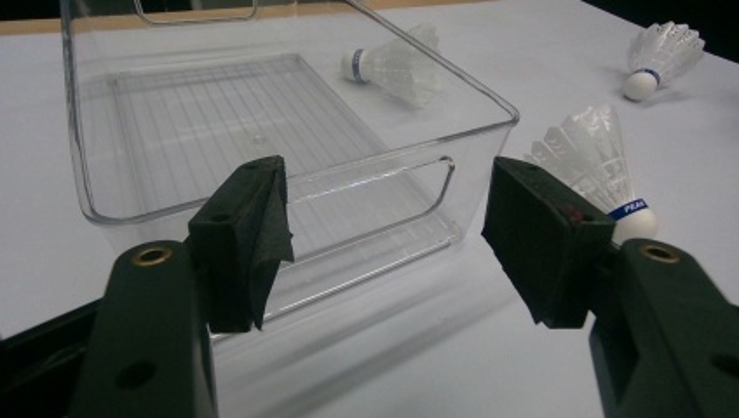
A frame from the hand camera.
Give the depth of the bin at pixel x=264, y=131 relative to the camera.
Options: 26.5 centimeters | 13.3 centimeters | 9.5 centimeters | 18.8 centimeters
26.5 centimeters
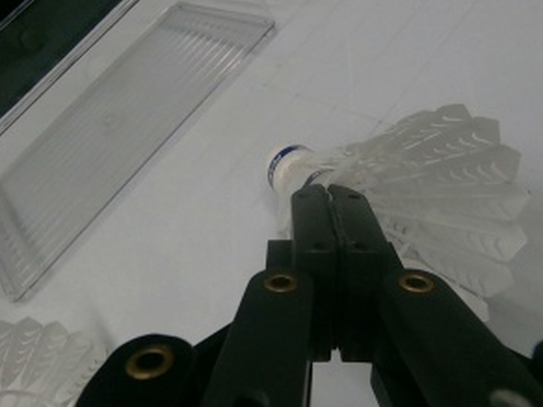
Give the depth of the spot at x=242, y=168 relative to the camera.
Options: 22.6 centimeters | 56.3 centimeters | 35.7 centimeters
22.6 centimeters
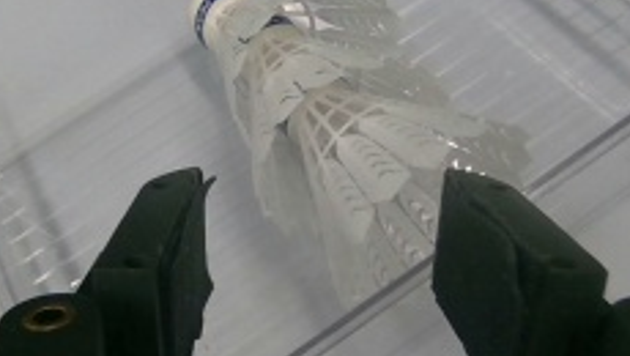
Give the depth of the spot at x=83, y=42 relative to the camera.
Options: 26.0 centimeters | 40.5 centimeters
26.0 centimeters
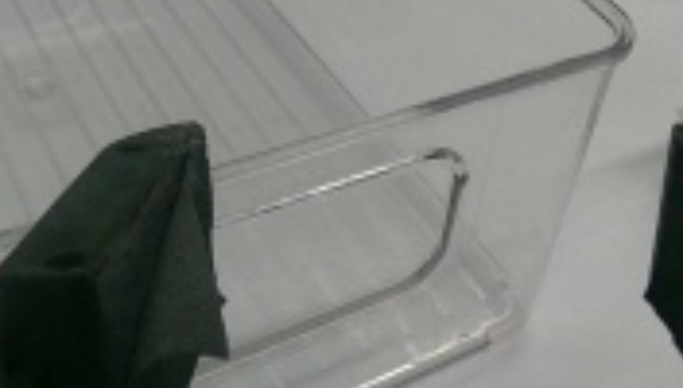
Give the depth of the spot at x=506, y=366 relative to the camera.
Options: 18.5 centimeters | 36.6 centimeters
18.5 centimeters
